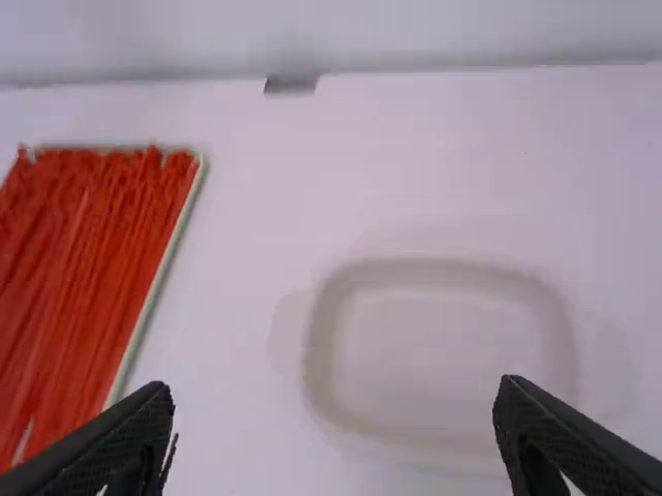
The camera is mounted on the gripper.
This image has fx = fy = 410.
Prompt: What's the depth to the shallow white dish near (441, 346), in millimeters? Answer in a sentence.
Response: From the viewpoint of this photo, the shallow white dish near (441, 346) is 311 mm away.

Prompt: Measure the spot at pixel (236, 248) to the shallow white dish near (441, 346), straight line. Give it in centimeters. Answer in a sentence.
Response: The 3D distance between the spot at pixel (236, 248) and the shallow white dish near (441, 346) comes to 20.7 cm.

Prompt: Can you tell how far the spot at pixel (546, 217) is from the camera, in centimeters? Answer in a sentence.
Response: The spot at pixel (546, 217) has a depth from the camera of 34.6 cm.

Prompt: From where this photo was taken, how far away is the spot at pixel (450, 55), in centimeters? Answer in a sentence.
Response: The range from the camera to the spot at pixel (450, 55) is 45.1 cm.

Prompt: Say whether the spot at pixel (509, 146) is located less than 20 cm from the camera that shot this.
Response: No.

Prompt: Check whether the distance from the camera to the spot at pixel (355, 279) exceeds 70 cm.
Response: No.

